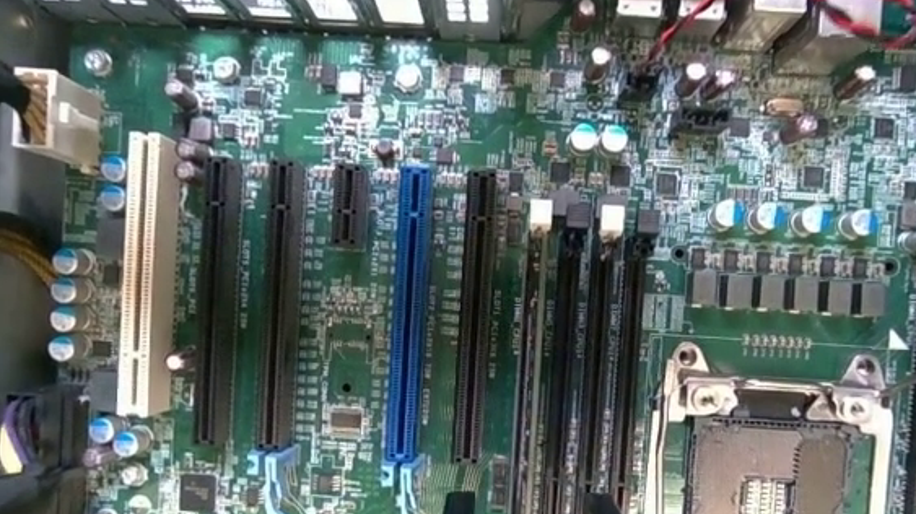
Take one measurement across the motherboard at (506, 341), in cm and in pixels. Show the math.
Actual size: about 26.5 cm
Edge pixels: (68, 322), (912, 359)
Size in pixels = sqrt((912 - 68)^2 + (359 - 322)^2) = 845 px
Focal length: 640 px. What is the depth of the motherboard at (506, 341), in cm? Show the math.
Distance from the camera = focal length * actual size / size in pixels = 640 * 26.5 / 845 = 20.1 cm
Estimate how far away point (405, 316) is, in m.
0.197
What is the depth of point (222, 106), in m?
0.204
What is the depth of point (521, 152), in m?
0.202
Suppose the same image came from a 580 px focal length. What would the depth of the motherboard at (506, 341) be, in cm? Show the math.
Distance from the camera = focal length * actual size / size in pixels = 580 * 26.5 / 845 = 18.2 cm
